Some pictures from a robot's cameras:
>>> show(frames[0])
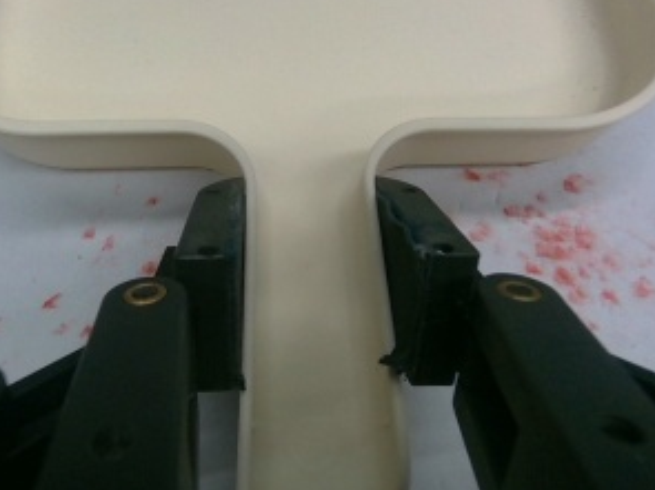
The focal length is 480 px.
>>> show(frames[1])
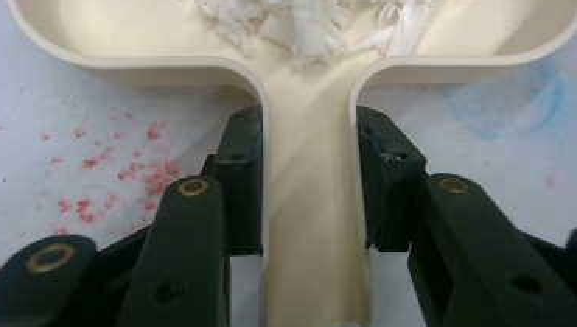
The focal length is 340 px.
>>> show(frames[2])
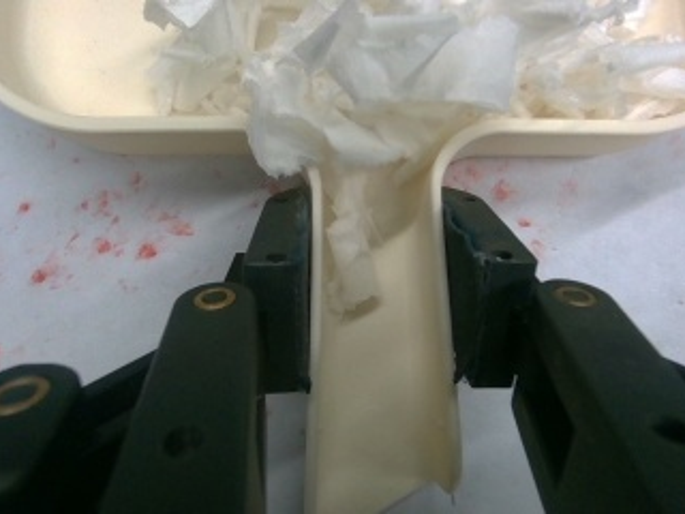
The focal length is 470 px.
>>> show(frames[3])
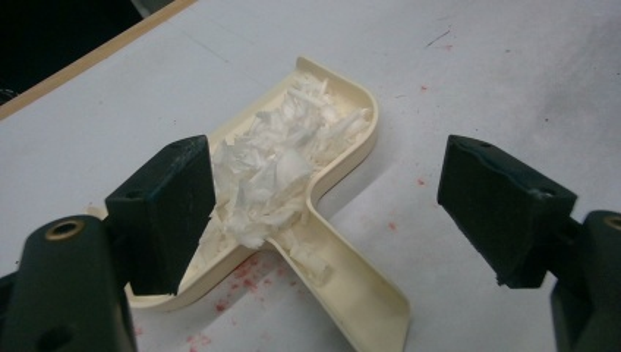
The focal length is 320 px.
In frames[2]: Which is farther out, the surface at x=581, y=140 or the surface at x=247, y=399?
the surface at x=581, y=140

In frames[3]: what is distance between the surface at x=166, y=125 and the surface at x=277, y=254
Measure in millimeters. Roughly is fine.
Just about 155 mm.

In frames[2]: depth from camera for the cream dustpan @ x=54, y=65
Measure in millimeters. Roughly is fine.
About 106 mm.

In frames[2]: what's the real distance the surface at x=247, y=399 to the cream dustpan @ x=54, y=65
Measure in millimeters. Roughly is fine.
Best guess: 95 mm.

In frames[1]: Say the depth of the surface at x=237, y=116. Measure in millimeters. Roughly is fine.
98 mm from the camera.

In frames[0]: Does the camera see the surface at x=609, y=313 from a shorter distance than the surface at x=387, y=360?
nope

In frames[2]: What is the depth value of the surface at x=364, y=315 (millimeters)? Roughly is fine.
92 mm from the camera.

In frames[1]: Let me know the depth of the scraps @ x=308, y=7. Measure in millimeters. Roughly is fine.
Estimated at 106 mm.

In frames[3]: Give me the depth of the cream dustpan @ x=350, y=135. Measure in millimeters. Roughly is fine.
It's 172 mm away.

